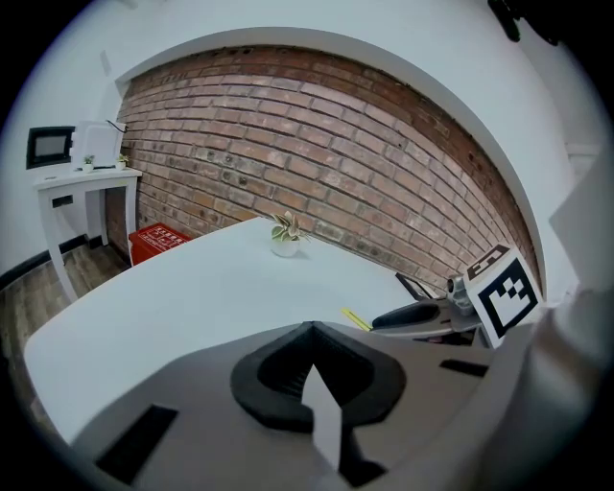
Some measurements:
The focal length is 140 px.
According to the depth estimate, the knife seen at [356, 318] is 203 millimeters from the camera.
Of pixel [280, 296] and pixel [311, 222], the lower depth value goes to pixel [280, 296].
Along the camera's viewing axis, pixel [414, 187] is 440 millimeters out.
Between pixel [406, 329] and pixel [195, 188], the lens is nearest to pixel [406, 329].
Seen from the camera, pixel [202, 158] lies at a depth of 454 millimeters.
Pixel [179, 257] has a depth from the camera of 172 millimeters.
